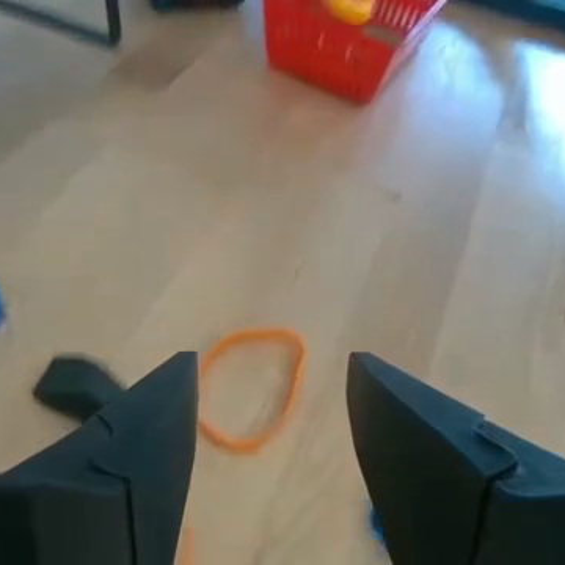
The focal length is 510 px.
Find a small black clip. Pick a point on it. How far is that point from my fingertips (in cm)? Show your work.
Where the fingertips would meet: pixel (271, 376), depth ≈ 11.0 cm
Small black clip: pixel (71, 382), depth ≈ 22.2 cm
Forward = object depth - fingertip depth = 22.2 - 11.0 = 11.2 cm
Right of the fingertips ≈ -7.7 cm
Down from the fingertips ≈ 2.2 cm
Total distance = √(forward² + right² + down²) = √(11.2² + (-7.7)² + 2.2²) = 13.8 cm
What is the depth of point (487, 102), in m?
0.404
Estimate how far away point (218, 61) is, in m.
0.406
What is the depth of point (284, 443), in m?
0.230
